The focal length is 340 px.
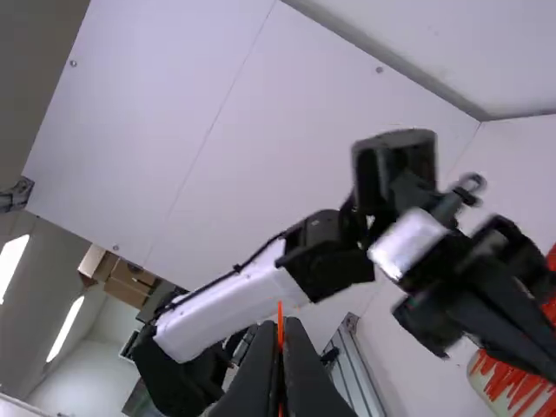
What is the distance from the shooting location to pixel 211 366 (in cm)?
40.6

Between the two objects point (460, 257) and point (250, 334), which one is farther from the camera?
point (250, 334)

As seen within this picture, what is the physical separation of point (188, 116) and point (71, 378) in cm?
555.4

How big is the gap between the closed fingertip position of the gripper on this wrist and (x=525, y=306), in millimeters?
174

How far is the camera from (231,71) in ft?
2.763

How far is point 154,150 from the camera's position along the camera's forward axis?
87.6 cm

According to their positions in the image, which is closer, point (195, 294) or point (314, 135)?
point (195, 294)

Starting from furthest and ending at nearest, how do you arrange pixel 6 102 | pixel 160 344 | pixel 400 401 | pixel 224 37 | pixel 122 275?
pixel 122 275
pixel 6 102
pixel 224 37
pixel 400 401
pixel 160 344

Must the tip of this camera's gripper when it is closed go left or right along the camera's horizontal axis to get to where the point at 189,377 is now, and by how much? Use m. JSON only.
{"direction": "left", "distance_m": 0.100}

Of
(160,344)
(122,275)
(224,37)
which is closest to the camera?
(160,344)

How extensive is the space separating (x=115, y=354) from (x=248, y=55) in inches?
226.38

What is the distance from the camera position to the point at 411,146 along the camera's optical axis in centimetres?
26.5

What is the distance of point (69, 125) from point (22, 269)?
3011 millimetres

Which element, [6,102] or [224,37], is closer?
[224,37]

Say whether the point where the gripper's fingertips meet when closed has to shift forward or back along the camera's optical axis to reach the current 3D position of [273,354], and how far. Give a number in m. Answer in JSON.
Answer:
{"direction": "back", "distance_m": 0.021}

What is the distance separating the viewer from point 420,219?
0.633 feet

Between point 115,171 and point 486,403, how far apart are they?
915mm

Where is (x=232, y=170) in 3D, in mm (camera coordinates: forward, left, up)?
(884, 121, 108)

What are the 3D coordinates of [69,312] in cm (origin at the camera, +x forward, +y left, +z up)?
(462.3, 286.6, -136.8)

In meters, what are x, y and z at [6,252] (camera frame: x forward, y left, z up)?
(2.837, 2.295, -0.336)

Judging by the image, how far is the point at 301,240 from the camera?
33.0 cm

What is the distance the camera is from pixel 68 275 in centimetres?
396.8

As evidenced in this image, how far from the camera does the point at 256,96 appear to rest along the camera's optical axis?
85.2 centimetres

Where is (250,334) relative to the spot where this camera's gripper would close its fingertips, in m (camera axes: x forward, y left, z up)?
(1.709, 0.152, -0.614)

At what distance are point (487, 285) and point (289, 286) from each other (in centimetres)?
16.1

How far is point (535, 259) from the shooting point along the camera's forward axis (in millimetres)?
229

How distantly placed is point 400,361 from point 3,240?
3216 millimetres
